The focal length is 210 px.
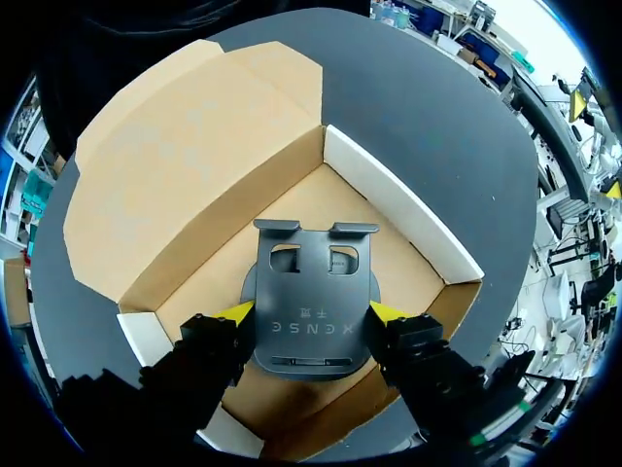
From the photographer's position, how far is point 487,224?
5.75 inches

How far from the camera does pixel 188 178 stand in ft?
0.325

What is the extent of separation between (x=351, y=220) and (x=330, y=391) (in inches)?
4.85

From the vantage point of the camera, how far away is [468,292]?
97 mm

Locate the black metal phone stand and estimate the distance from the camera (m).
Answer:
[312,282], 0.093 m

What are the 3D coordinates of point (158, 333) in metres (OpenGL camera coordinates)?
(-0.116, -0.079, -0.107)

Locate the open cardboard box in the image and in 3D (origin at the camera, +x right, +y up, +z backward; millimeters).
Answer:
[394, 200], at (50, 17, -120)

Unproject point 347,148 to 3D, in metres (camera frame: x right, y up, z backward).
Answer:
(0.021, 0.049, -0.118)

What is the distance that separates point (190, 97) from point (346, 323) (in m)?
0.176

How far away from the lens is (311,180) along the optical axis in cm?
15.1

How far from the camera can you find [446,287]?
12.4cm

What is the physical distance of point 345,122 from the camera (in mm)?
170

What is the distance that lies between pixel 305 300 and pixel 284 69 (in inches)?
6.05

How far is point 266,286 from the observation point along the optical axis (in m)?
0.092

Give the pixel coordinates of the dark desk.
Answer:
(428, 106)

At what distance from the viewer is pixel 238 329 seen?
7.4cm

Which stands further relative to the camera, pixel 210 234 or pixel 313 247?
pixel 210 234

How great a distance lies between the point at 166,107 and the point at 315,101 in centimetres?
11.1

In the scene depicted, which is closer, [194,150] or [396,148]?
[194,150]

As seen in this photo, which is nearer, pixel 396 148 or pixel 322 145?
pixel 322 145

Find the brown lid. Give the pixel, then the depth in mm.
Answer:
(174,166), 98 mm
